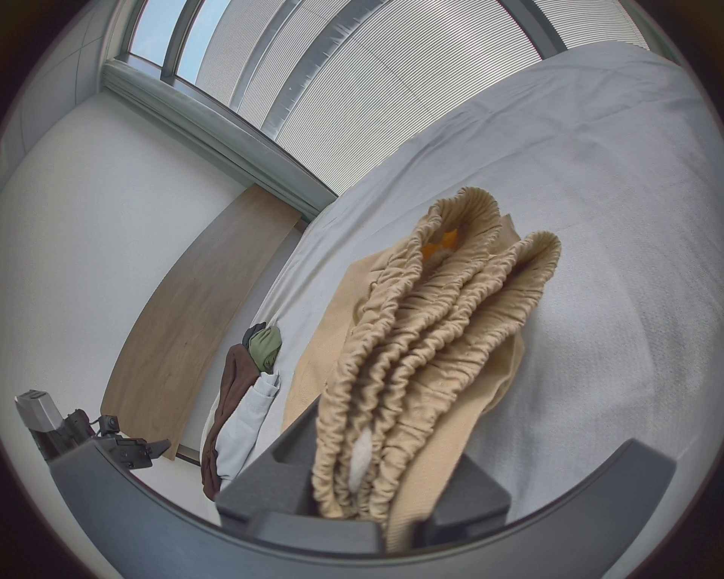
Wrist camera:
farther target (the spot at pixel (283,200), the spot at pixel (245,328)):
spot at pixel (283,200)
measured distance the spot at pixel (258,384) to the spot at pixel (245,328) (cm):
63.6
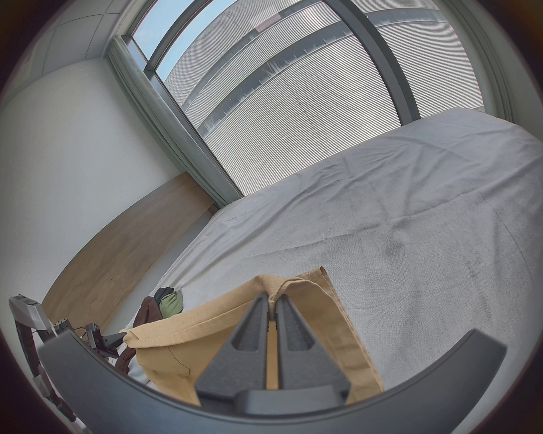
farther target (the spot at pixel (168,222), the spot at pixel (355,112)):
spot at pixel (168,222)
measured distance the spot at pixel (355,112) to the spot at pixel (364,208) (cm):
77.8
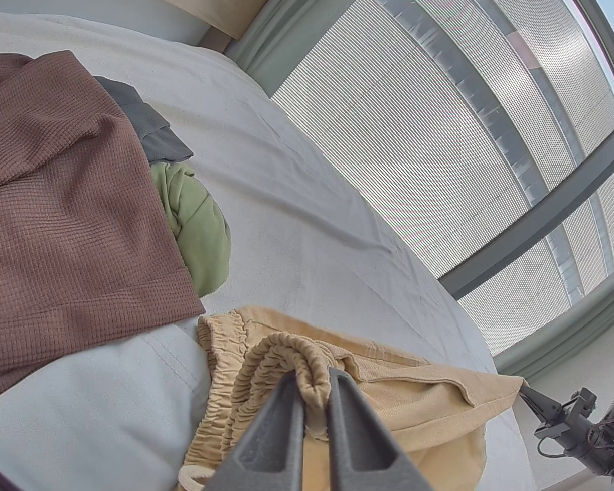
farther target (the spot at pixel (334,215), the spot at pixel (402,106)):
spot at pixel (402,106)
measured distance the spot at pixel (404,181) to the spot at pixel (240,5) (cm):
98.9
